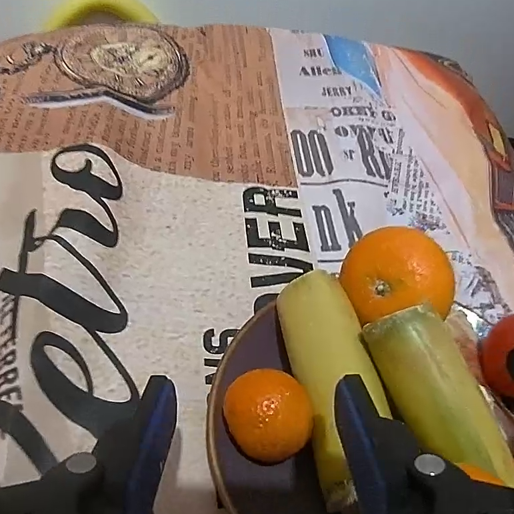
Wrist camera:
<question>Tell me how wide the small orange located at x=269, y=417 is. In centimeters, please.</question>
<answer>around 3.3 cm</answer>
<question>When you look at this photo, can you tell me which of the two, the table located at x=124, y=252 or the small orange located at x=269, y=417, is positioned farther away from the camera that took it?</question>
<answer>the table</answer>
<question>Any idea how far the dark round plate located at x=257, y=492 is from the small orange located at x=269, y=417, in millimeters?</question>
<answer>around 31 mm</answer>
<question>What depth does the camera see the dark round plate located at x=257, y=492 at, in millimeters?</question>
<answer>around 141 mm</answer>
